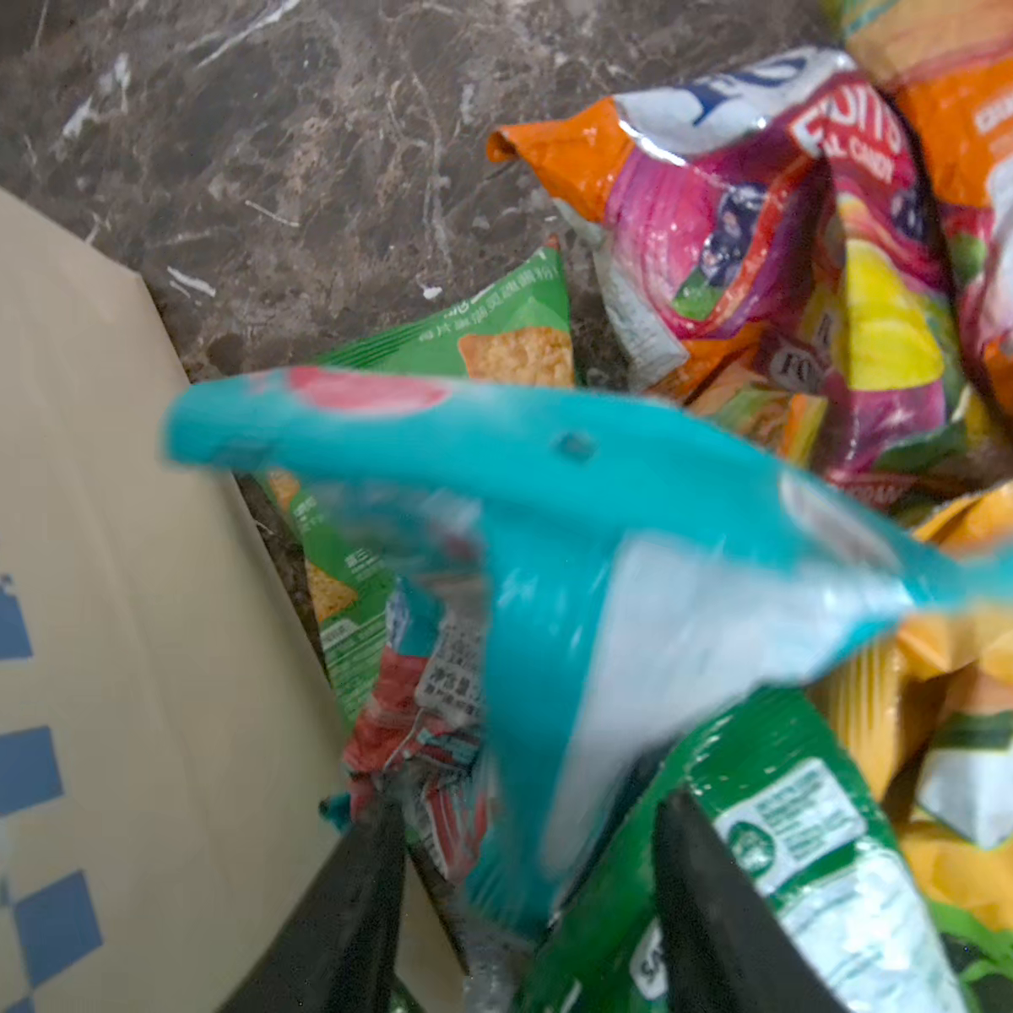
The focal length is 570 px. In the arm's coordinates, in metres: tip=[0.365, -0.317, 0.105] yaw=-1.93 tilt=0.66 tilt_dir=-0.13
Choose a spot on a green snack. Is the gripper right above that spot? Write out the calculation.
Green snack: pixel (772, 778)
Where the gripper would land: (567, 729)
Gap right in the image ≈ 0.044 m
Gap up in the image ≈ 0.005 m (measured in the arm's xy plane; from this camera angle, the point appears below the landing spot)
Image right, in the arm's axes = (cos(yaw), sin(yaw)) = (cos(-1.93), sin(-1.93)) = (-0.352, -0.936)
Image up, in the arm's axes = (-sin(yaw), cos(yaw)) = (0.936, -0.352)
Move = gap right × image right + gap up × image up = 0.044 × (-0.352, -0.936) + 0.005 × (0.936, -0.352) = (-0.011, -0.043) m
Goal = tip + move = (0.365, -0.317) + (-0.011, -0.043) = (0.354, -0.360) m
Distance to move = √((-0.011)² + (-0.043)²) = 0.044 m
Lined up (within 0.02 m)? 0.044 ≥ 0.02, so no
